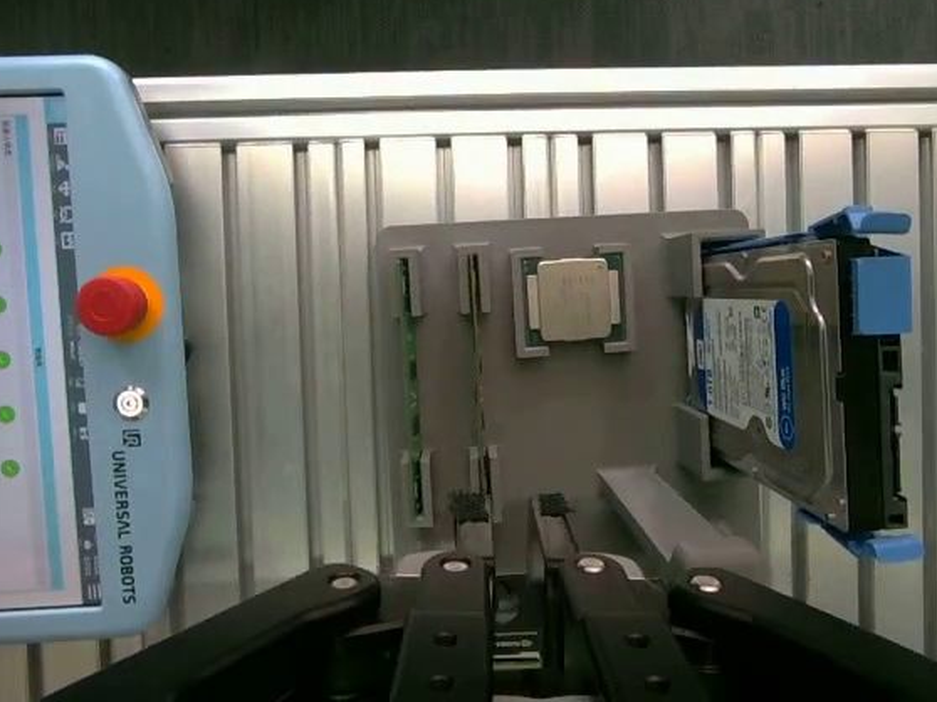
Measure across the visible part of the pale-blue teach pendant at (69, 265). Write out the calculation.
Physical size ≈ 29.3 cm
Edge pixels: (69, 56), (69, 639)
Size in the image = 639 - 56 = 583 px
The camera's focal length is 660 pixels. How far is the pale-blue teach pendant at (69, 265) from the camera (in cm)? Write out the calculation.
Depth = focal length · physical size / size in the image = 660 · 29.3 / 583 = 33.2 cm
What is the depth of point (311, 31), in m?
1.203
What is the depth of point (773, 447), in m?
0.270
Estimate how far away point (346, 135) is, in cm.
36.8
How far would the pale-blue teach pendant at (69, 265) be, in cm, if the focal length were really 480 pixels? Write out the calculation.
Depth = focal length · physical size / size in the image = 480 · 29.3 / 583 = 24.1 cm
